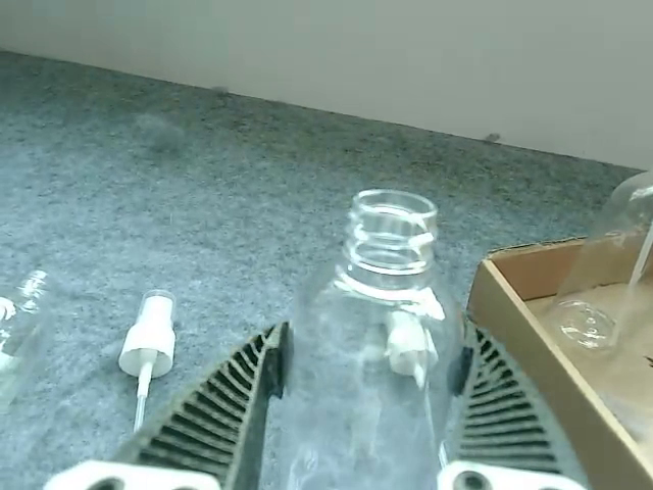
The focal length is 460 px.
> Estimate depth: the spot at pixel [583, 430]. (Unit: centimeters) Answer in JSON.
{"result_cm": 18.2}
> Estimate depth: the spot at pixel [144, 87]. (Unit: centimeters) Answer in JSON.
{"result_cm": 46.3}
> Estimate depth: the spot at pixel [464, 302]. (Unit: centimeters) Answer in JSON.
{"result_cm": 26.8}
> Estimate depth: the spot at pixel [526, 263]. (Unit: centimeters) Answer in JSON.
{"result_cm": 25.1}
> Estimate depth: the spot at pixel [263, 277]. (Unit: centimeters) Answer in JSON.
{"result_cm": 27.4}
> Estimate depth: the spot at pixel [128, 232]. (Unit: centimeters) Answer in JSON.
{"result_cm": 29.6}
